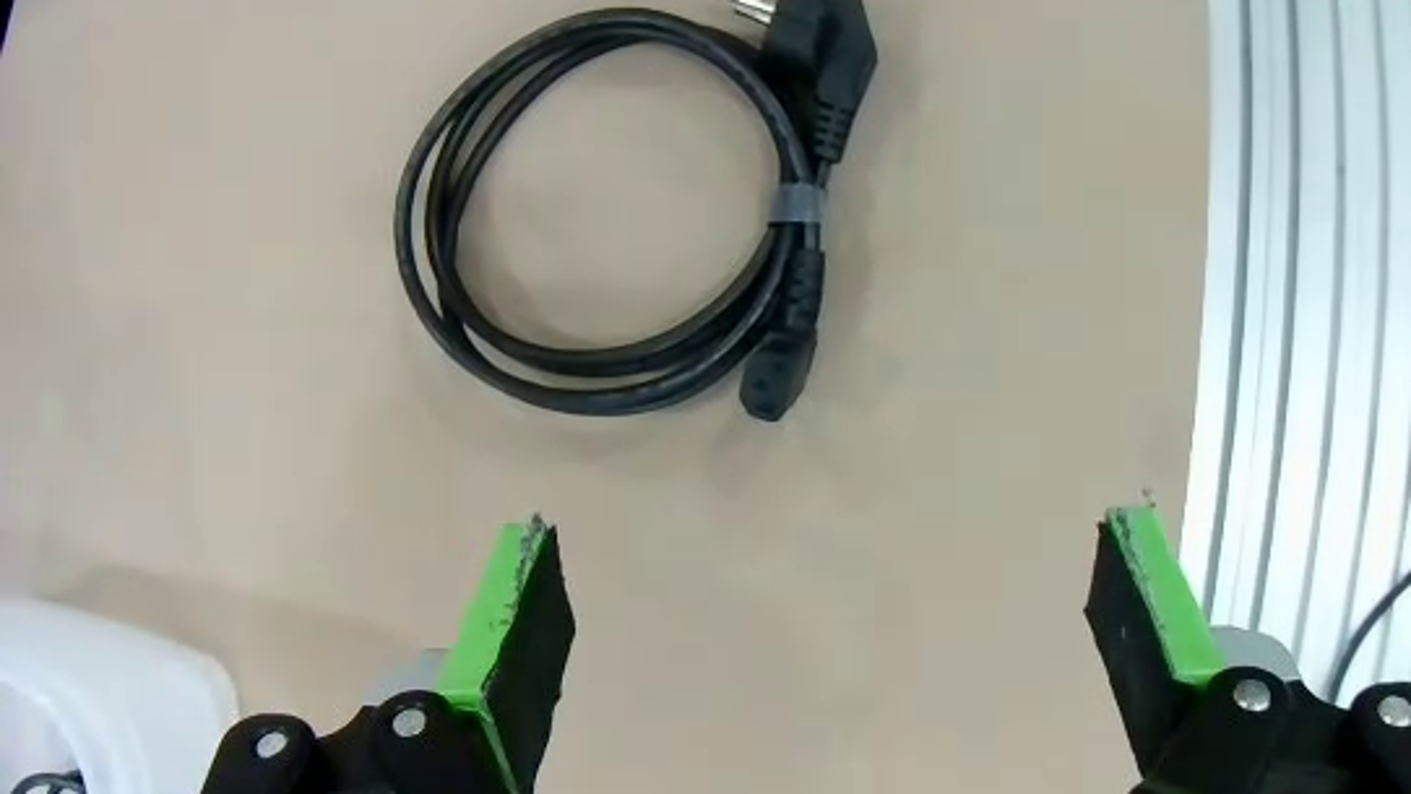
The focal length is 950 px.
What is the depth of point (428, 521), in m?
0.338
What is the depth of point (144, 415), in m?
0.343
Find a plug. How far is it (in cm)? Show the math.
Position in the image: (818, 53)
Edge pixels: (771, 83), (874, 38)
Size in pixels = √((874 − 771)² + (83 − 38)²) = 112 px
True size ≈ 3.9 cm
Depth = focal length × true size / size in pixels = 950 × 3.9 / 112 = 33.1 cm
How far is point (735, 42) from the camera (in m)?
0.324
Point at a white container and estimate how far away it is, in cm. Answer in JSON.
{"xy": [108, 701], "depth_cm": 24.9}
